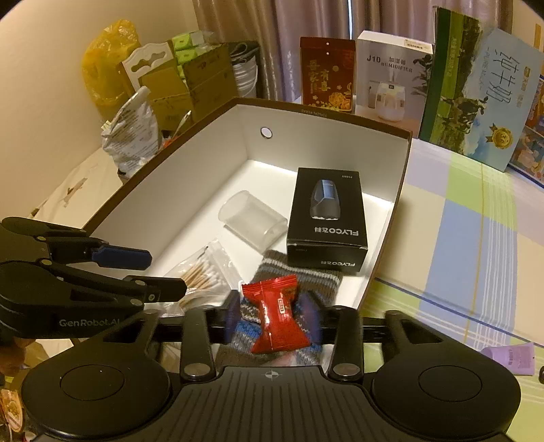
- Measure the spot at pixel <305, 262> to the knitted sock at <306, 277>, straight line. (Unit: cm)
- 1.5 cm.
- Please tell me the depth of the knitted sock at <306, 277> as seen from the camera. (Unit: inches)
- 9.9 in.
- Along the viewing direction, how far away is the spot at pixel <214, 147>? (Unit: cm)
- 32.3 cm.
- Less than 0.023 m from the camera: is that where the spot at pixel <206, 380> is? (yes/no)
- No.
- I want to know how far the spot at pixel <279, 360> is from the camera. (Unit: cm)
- 19.5 cm.
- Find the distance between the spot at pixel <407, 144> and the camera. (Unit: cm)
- 24.0 cm.
